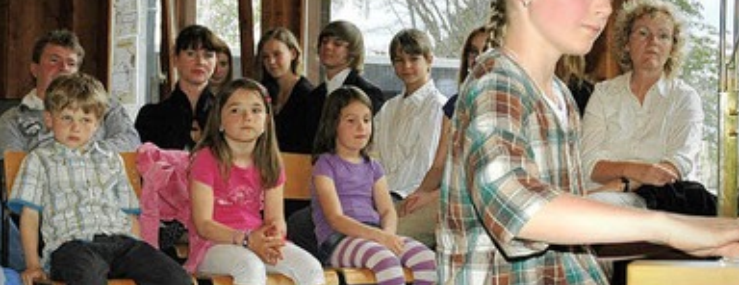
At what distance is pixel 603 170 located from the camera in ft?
16.2

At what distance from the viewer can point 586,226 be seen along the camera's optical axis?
150cm

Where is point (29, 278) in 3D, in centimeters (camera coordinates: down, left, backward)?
(40, 99, -449)

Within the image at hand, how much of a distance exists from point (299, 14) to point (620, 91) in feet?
9.96

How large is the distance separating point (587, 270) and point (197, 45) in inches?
180

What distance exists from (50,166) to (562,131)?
309 cm

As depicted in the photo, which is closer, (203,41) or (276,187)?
(276,187)

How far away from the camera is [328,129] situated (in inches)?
205

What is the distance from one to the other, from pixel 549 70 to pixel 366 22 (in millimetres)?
5554

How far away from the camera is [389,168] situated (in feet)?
19.4

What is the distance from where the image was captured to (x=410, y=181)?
584cm

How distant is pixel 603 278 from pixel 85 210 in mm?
3071

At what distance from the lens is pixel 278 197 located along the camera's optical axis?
489 centimetres

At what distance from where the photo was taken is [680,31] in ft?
16.7

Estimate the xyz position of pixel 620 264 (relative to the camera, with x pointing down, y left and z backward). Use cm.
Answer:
(29, -60, -368)

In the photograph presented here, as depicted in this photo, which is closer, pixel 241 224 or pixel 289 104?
pixel 241 224

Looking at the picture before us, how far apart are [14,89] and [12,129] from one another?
4519mm

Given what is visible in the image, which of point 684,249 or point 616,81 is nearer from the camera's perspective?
point 684,249

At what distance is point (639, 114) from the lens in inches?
197

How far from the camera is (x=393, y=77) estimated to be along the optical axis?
23.2ft

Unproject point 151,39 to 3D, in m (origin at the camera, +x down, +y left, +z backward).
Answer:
(-0.62, 1.32, -9.27)

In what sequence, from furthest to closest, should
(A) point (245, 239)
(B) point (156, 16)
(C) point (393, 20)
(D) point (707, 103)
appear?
(B) point (156, 16) → (C) point (393, 20) → (D) point (707, 103) → (A) point (245, 239)

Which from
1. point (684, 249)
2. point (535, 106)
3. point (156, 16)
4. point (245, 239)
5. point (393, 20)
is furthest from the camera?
point (156, 16)
